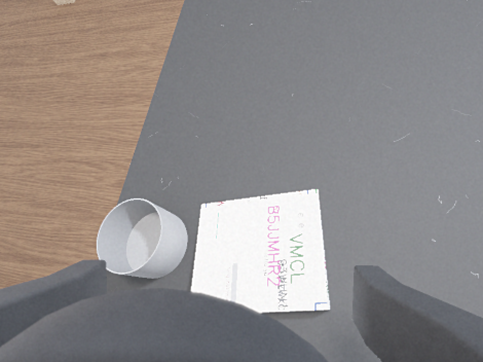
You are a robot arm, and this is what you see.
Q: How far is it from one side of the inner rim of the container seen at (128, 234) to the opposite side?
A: 6.8 cm
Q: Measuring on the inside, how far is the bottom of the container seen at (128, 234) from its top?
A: 4.1 cm
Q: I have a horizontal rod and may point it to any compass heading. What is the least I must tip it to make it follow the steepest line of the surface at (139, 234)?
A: 0 deg
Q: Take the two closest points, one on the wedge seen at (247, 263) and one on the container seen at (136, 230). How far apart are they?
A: 1.4 cm
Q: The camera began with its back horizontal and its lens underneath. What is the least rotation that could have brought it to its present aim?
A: 30 deg
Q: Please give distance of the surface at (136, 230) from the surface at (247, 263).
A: 13.4 cm
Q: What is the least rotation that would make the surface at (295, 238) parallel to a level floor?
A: 8 deg
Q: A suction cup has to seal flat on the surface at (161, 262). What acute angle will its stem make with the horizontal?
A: 1 deg
